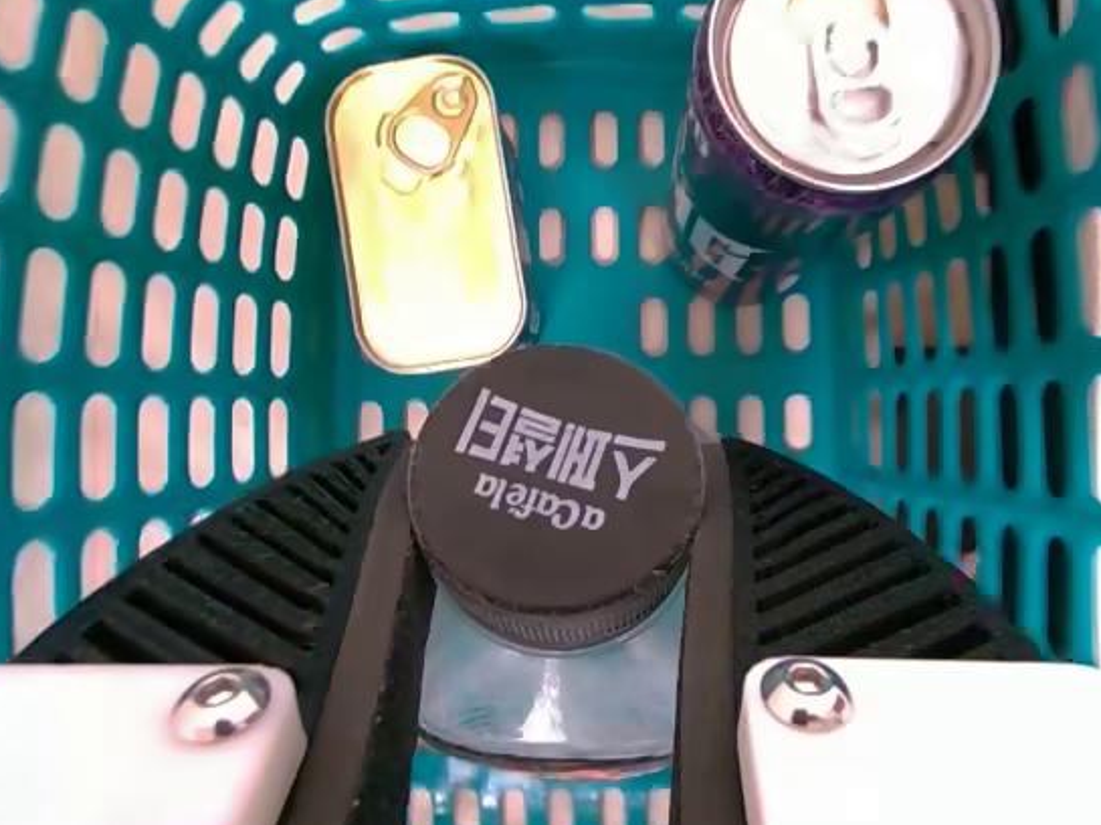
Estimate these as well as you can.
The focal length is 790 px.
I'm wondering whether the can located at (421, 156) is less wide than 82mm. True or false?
true
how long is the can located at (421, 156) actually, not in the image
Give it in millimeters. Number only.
101
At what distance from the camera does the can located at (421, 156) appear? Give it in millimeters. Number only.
254
